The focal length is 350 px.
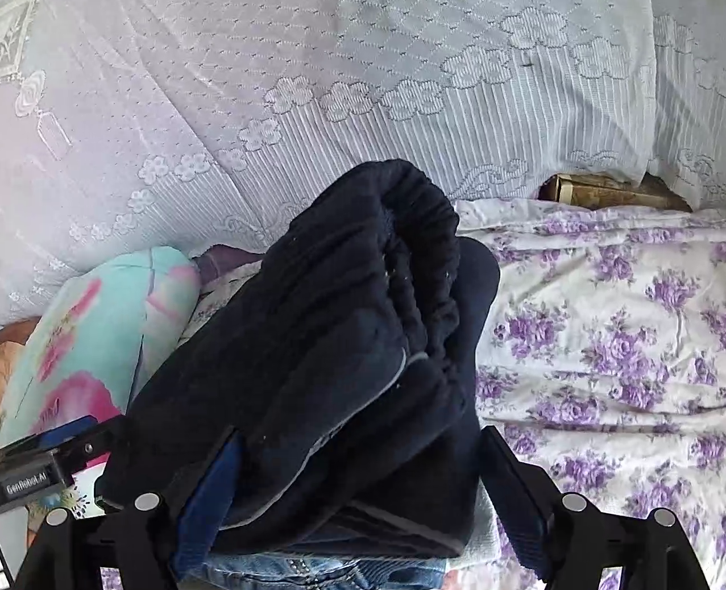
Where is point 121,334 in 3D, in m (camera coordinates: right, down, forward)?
(-0.305, 0.040, 0.365)

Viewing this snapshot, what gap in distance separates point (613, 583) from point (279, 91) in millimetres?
522

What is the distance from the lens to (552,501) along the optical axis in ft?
0.21

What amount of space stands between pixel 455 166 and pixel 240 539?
1.024 ft

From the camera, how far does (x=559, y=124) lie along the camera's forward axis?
9.26 inches

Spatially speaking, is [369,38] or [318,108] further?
[318,108]

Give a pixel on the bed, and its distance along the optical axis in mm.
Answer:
(644,349), 235 mm

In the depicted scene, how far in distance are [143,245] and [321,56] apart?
0.40m

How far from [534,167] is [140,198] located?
480 mm

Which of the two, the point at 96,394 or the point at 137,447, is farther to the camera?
the point at 96,394

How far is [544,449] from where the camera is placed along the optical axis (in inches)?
9.57

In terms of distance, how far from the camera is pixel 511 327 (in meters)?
0.28

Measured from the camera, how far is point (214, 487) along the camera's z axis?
0.251 feet

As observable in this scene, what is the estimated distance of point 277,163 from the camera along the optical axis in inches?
14.03

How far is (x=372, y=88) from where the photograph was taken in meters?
0.26

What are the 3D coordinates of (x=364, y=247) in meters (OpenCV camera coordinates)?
(0.001, -0.016, 0.114)

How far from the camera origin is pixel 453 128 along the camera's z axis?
269mm

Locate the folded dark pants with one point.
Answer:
(337, 349)

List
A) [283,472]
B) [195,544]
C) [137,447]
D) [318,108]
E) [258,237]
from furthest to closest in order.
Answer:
[258,237]
[318,108]
[137,447]
[283,472]
[195,544]
